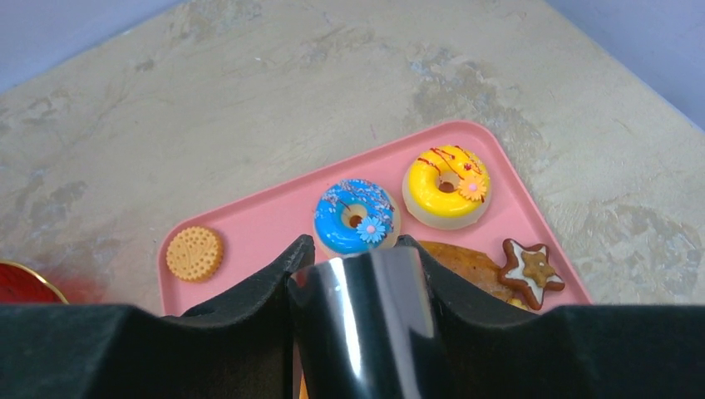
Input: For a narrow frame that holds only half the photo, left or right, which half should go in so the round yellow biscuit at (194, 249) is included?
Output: Left.
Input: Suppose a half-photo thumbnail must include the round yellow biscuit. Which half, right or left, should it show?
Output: Left.
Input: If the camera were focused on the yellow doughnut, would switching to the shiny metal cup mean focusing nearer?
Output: Yes.
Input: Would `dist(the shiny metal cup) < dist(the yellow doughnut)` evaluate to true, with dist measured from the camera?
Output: Yes.
